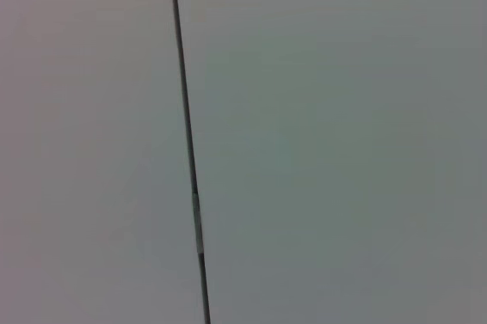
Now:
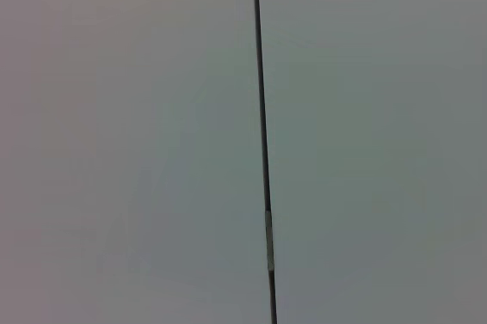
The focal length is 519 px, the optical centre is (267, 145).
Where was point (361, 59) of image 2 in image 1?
[282, 37]
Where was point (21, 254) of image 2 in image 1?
out of view
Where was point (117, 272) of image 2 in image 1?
[41, 264]
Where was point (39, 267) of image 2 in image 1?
out of view
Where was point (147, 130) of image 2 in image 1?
[64, 116]
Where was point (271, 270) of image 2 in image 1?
[201, 252]
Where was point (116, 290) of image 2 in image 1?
[41, 283]
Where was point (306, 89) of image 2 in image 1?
[228, 69]
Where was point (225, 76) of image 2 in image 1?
[143, 57]
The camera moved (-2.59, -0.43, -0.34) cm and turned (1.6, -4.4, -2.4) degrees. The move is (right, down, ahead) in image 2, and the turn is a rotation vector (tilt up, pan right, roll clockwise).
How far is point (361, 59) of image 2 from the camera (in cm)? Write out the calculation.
Match in image 1: (282, 37)
Lens distortion: small
Without the rotation = (282, 37) rotated by (-1.6, 4.4, 2.4) degrees = (326, 53)
Shift in x = 326 - 361 = -35 px
Pixels from centre = 326 - 267 = 59 px
Depth = (focal length * move right - pixels from centre * move ahead) / shift = (519 * (-2.59) - 59 * (-0.34)) / (-35) = (-1344.21 - (-20.06)) / (-35) = -1324.15 / (-35) = 37.8 cm
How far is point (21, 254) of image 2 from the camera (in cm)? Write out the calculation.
Match in image 1: out of view, so can't triangulate
Depth by eye: about 41.0 cm
